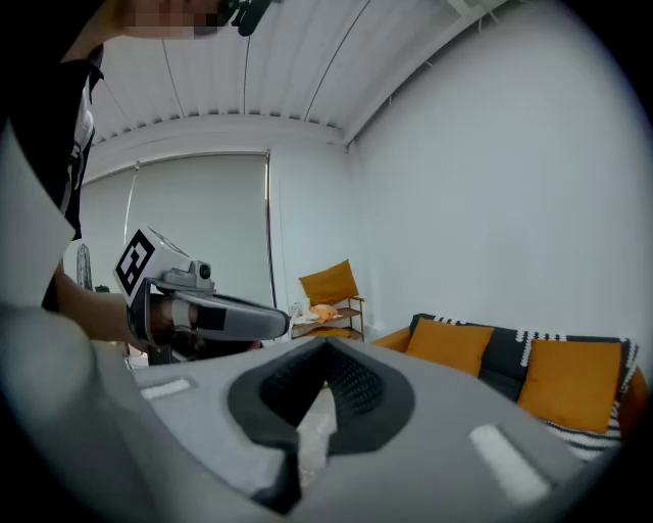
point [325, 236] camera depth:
160.0 centimetres
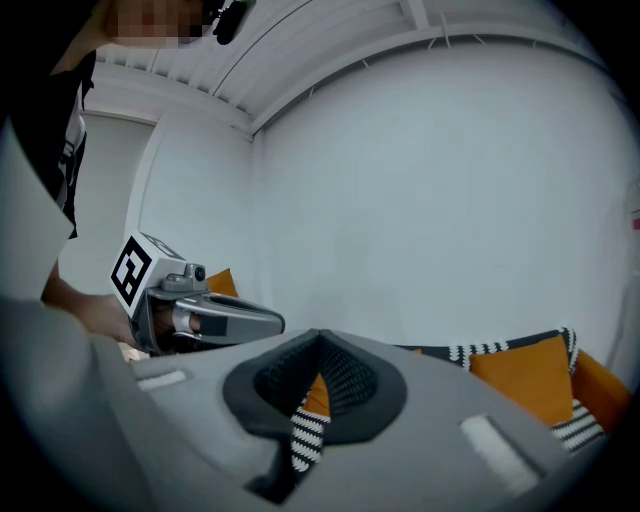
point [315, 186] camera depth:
101.5 centimetres
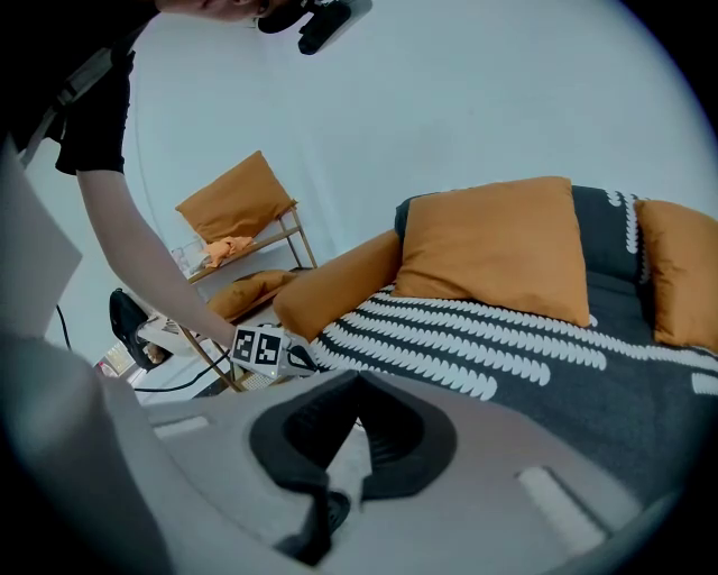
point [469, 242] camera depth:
38.1 centimetres
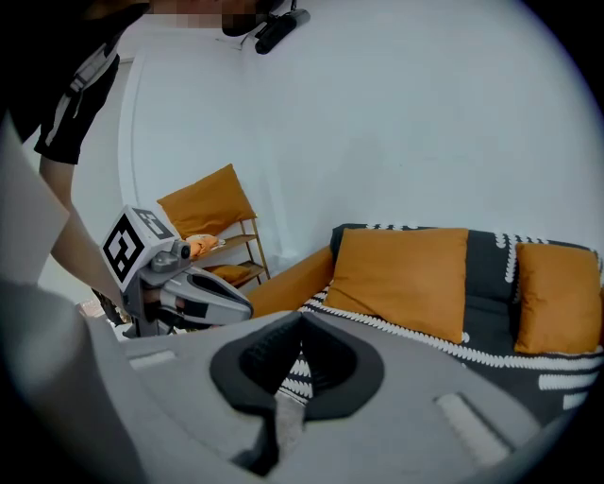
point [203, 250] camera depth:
63.7 centimetres
